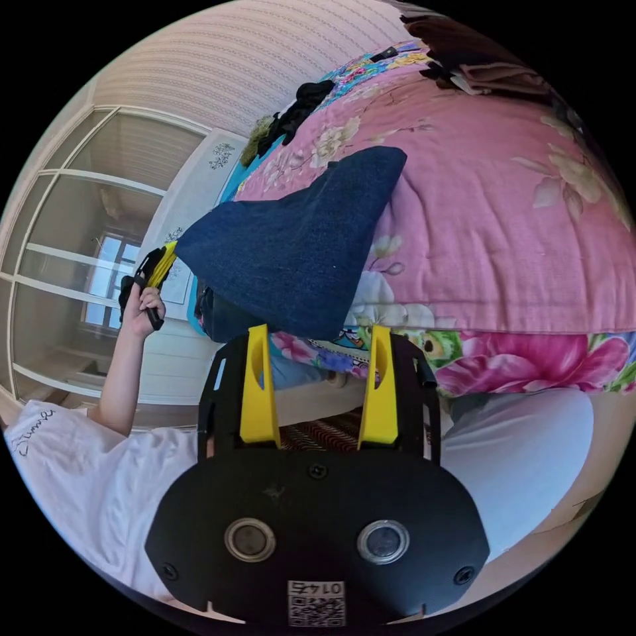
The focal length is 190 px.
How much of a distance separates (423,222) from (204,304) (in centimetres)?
72.7

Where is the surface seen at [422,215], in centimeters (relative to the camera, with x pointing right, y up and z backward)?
(10.0, 10.5, -14.6)

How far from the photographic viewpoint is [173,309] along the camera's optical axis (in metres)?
1.021

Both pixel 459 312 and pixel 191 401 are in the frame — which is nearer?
pixel 459 312

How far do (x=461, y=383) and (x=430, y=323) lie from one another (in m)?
0.076

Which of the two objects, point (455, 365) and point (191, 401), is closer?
point (455, 365)

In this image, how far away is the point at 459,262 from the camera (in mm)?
122

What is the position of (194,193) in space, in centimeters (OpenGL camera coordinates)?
(-94.7, 99.2, -100.7)

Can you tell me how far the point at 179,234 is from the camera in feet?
3.285

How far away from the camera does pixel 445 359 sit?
0.146m

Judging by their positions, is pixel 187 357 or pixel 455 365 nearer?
pixel 455 365

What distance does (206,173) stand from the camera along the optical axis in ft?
3.367

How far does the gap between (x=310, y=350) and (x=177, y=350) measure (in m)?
1.335

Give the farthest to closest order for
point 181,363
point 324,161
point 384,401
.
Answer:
point 181,363 → point 324,161 → point 384,401

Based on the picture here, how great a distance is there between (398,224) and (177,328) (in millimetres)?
1466

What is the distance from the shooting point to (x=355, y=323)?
205 mm

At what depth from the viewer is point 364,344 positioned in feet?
0.676

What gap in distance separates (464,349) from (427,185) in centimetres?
16.7

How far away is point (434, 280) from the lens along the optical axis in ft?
0.457

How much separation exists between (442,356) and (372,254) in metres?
0.123

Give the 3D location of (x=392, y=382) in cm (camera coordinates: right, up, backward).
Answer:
(3.2, -2.6, -7.6)

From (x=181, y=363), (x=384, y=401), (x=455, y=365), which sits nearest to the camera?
(x=384, y=401)

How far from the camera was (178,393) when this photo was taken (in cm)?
112.4
